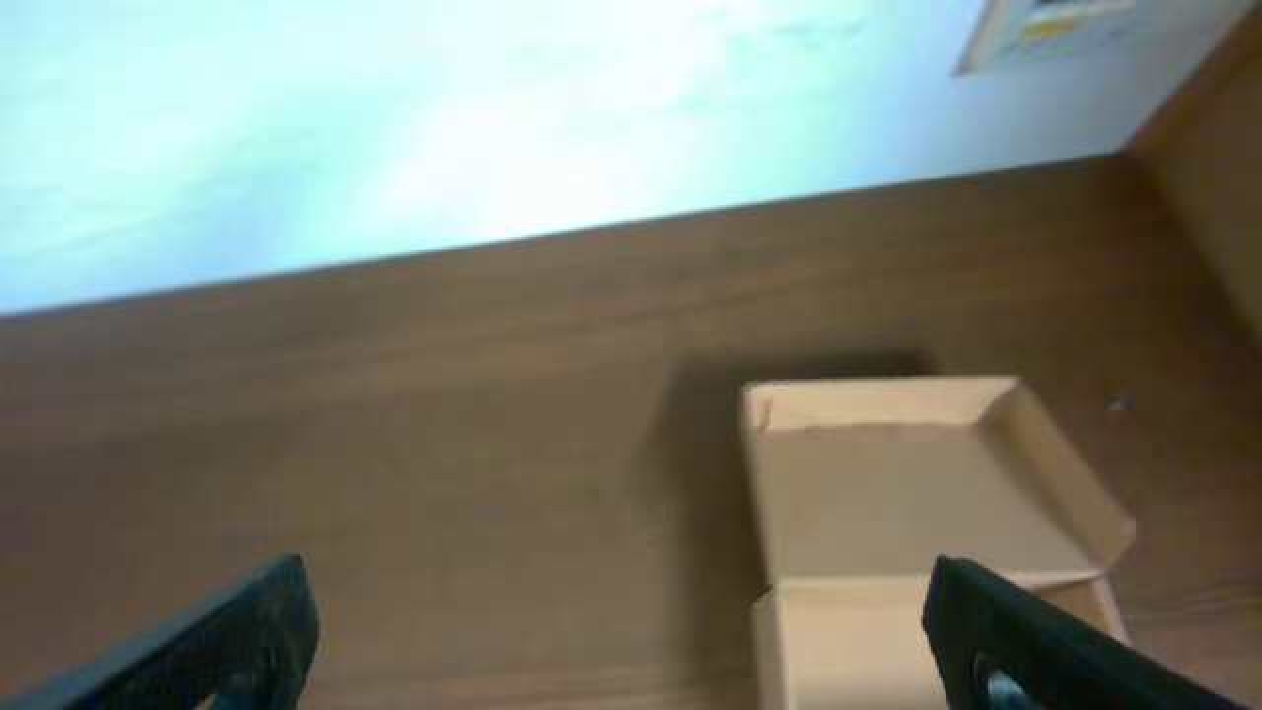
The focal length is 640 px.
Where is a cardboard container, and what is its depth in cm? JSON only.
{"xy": [913, 470], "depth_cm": 48.2}
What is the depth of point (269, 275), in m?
0.631
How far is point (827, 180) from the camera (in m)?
0.616
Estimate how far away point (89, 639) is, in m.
0.483
